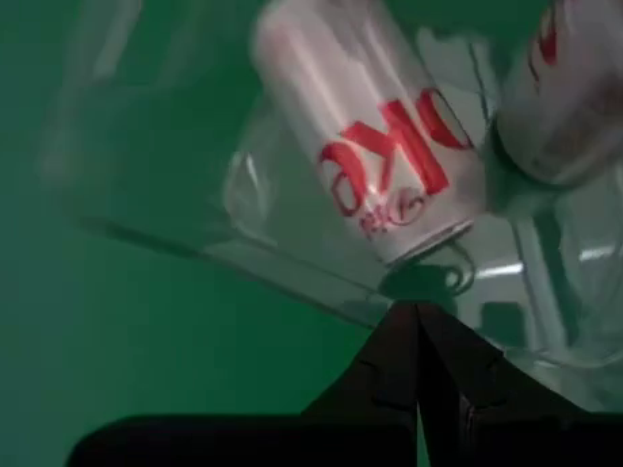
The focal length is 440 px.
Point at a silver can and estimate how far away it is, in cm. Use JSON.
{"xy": [382, 137], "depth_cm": 16.9}
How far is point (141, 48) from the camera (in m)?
0.26
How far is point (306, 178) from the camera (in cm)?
24.0
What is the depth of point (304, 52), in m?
0.17
